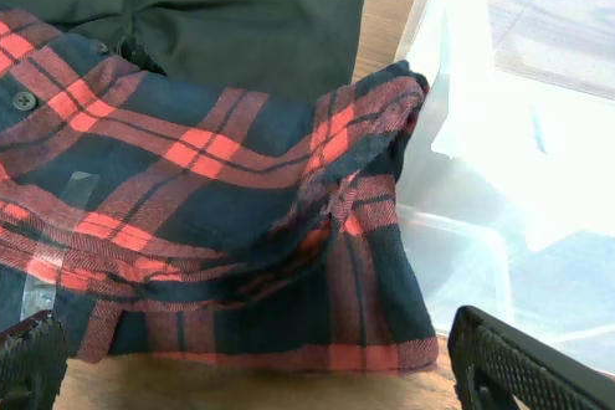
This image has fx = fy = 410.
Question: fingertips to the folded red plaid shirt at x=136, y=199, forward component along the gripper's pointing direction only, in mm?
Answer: 95 millimetres

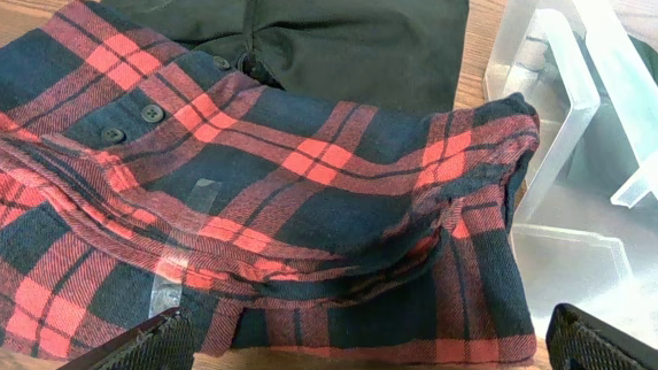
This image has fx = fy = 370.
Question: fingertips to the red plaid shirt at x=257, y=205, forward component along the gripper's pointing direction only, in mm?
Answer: 94 millimetres

